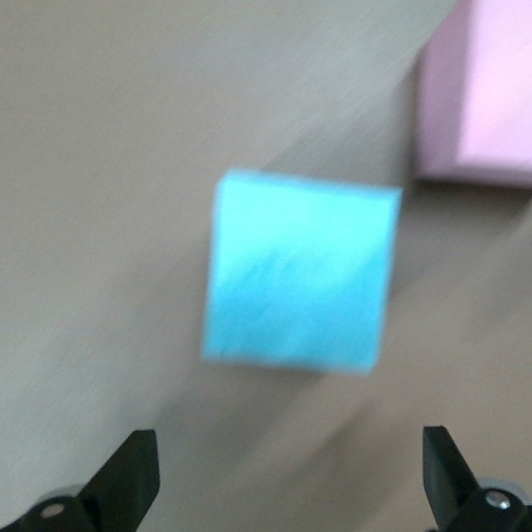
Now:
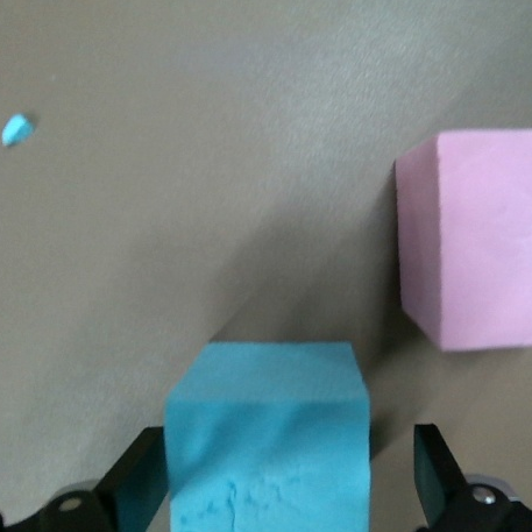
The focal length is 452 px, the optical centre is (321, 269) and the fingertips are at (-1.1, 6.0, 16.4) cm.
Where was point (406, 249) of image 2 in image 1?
[431, 107]
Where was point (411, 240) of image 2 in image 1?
[437, 94]
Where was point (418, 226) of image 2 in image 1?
[446, 75]
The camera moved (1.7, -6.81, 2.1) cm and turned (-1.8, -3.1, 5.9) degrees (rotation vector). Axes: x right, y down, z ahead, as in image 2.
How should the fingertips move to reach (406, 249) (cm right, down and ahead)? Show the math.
In image 1: (431, 107)
Lens distortion: small
Without the rotation = (431, 107) rotated by (1.8, 3.1, -5.9) degrees = (440, 76)
Parallax in y = 76 - 249 = -173 px
Pixels from centre = 76 - 269 = -193 px
Depth = (focal length * move down - pixels from centre * move ahead) / parallax = (452 * (-6.81) - (-193) * 2.1) / (-173) = (-3078.12 - (-405.3)) / (-173) = -2672.82 / (-173) = 15.4 cm
Right of the camera = (x - centre x) * depth / focal length = (406 - 321) * 15.4 / 452 = 2.9 cm
Down from the camera = (y - centre y) * depth / focal length = (249 - 269) * 15.4 / 452 = -0.7 cm
From the fingertips = (right, down, depth) - fingertips = (2.9, -0.7, 15.4) - (-1.1, 6.0, 16.4) = (4.0, -6.7, -1.0) cm
Would the fingertips close on that exact spot? no
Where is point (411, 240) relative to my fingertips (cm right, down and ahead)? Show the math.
In image 1: (437, 94)
Lens distortion: small
Without the rotation = (437, 94) rotated by (1.8, 3.1, -5.9) degrees = (445, 62)
Parallax in y = 62 - 240 = -178 px
Pixels from centre = 62 - 269 = -207 px
Depth = (focal length * move down - pixels from centre * move ahead) / parallax = (452 * (-6.81) - (-207) * 2.1) / (-178) = (-3078.12 - (-434.7)) / (-178) = -2643.42 / (-178) = 14.9 cm
Right of the camera = (x - centre x) * depth / focal length = (411 - 321) * 14.9 / 452 = 3.0 cm
Down from the camera = (y - centre y) * depth / focal length = (240 - 269) * 14.9 / 452 = -1.0 cm
From the fingertips = (right, down, depth) - fingertips = (3.0, -1.0, 14.9) - (-1.1, 6.0, 16.4) = (4.1, -7.0, -1.5) cm
Would the fingertips close on that exact spot? no
